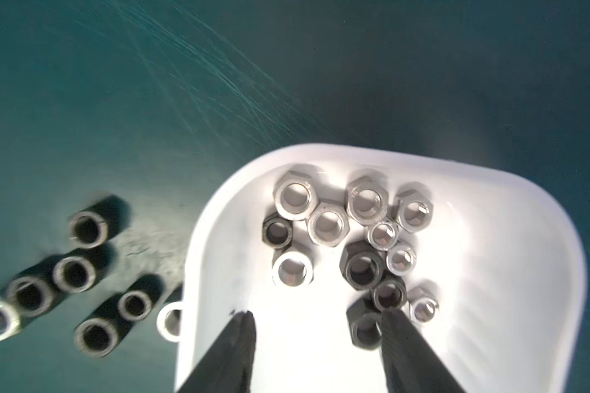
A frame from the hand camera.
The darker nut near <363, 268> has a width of 2.8 centimeters.
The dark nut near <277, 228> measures 1.7 centimeters across.
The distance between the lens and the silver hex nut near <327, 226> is 16.6 centimeters.
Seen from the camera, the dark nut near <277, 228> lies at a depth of 16.4 centimeters.
